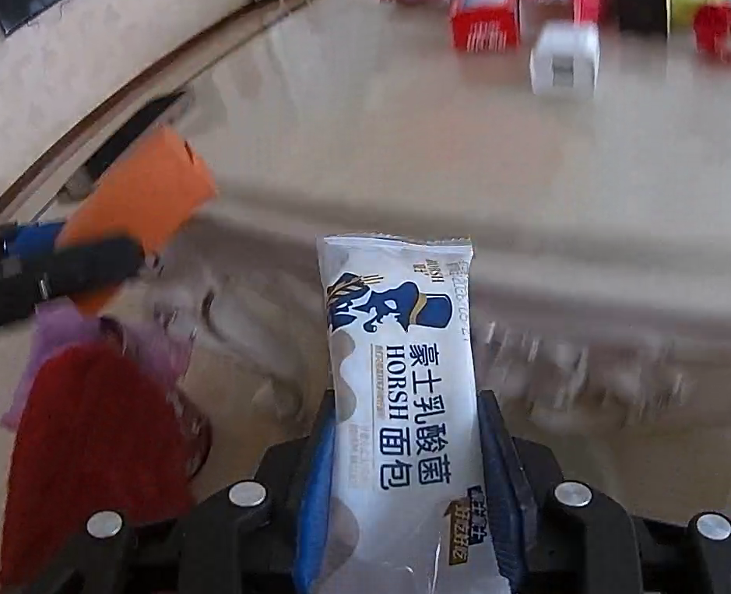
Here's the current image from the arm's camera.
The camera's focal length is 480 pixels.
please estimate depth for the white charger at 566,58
It's roughly 21.2 centimetres from the lens.
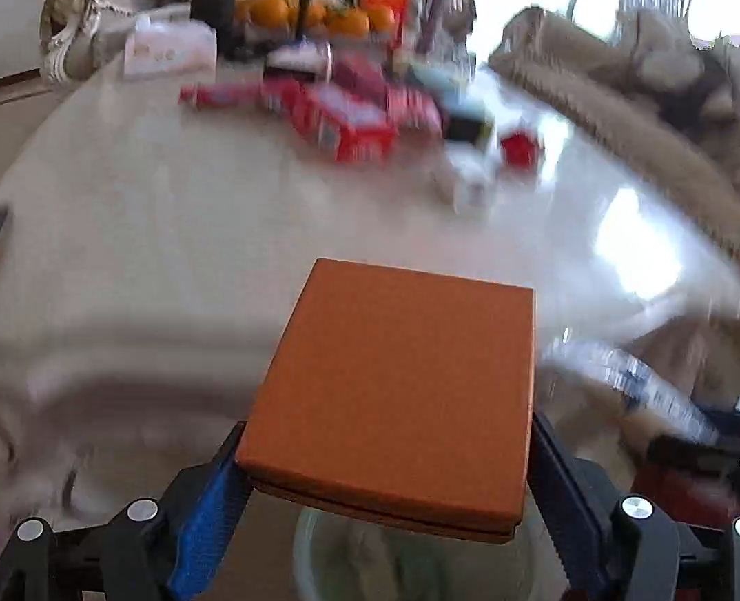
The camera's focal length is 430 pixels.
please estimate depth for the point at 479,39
It's roughly 149.7 centimetres from the lens.
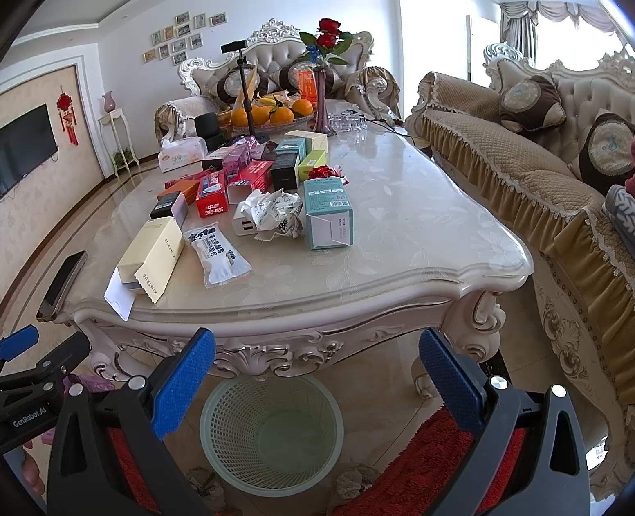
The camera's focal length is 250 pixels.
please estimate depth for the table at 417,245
It's roughly 26.4 centimetres from the lens.
